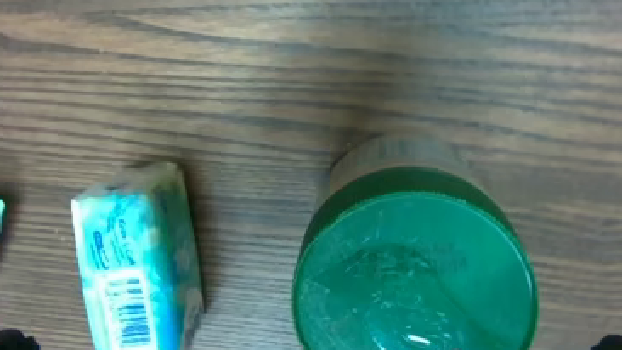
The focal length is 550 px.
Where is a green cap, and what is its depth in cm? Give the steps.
Pixel: (415, 289)
Opposite edges: (294, 288), (534, 288)
Size in the image = 534 - 294 = 240 px
Real size ≈ 6.0 cm
Distance from the camera = focal length * real size / size in the image = 550 * 6.0 / 240 = 13.8 cm
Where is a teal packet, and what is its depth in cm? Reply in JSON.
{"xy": [131, 213], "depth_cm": 18.5}
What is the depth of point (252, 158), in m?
0.228
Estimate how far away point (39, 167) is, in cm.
23.8
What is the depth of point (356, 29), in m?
0.213
